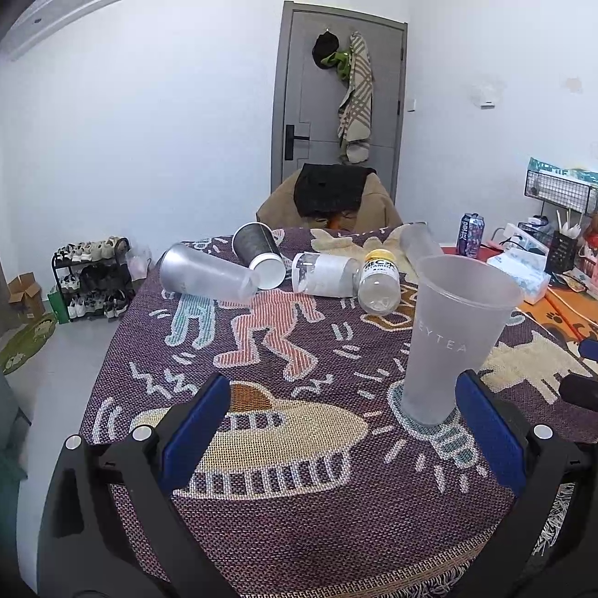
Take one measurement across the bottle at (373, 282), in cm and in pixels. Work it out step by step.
Actual span ≈ 5.9 cm
Opposite edges: (359, 282), (399, 282)
Apparent span = 399 − 359 = 40 px
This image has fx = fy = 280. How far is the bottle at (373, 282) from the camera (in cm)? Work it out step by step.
Distance = focal length × actual span / apparent span = 280 × 5.9 / 40 = 41.3 cm
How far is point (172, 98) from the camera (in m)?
1.176
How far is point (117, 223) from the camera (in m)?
1.399
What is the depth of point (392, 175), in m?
1.885
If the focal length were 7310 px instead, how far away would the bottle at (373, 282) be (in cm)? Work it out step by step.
Distance = focal length × actual span / apparent span = 7310 × 5.9 / 40 = 1078.2 cm
